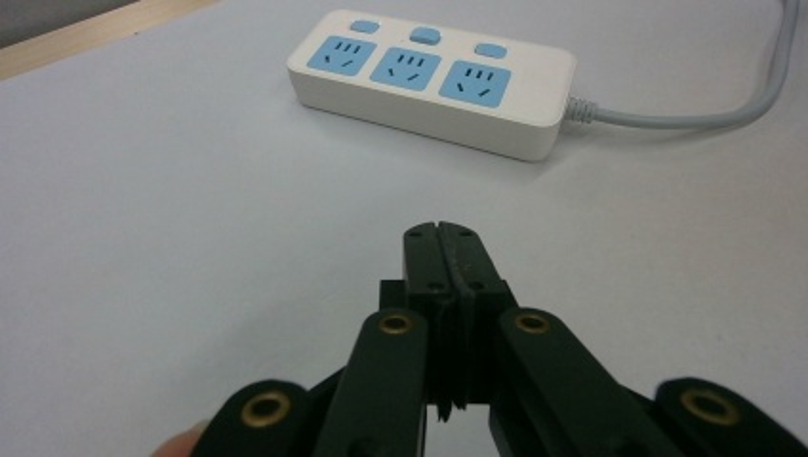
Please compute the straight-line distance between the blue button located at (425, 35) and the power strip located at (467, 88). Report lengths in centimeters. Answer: 5.4
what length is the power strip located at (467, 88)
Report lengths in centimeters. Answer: 16.6
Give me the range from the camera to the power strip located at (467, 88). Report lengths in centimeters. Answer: 23.3
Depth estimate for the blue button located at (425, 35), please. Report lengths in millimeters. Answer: 259
